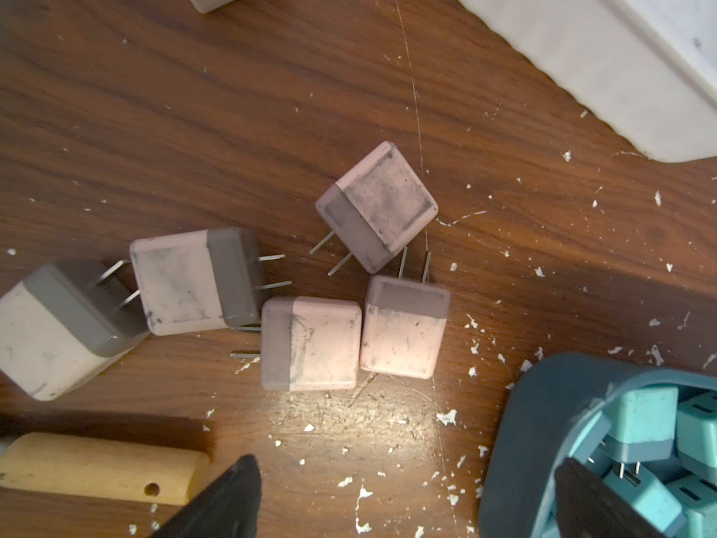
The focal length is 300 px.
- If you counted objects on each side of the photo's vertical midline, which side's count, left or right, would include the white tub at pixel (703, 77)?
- right
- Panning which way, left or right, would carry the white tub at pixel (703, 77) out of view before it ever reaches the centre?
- left
